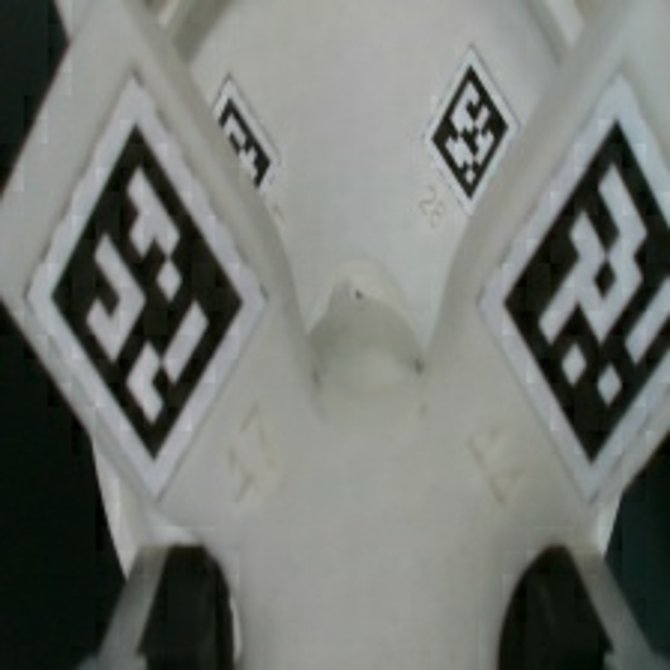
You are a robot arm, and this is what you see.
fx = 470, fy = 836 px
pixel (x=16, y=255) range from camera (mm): 68
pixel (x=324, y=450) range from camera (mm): 68
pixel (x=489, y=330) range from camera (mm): 63
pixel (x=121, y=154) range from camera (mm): 66
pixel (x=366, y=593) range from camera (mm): 71
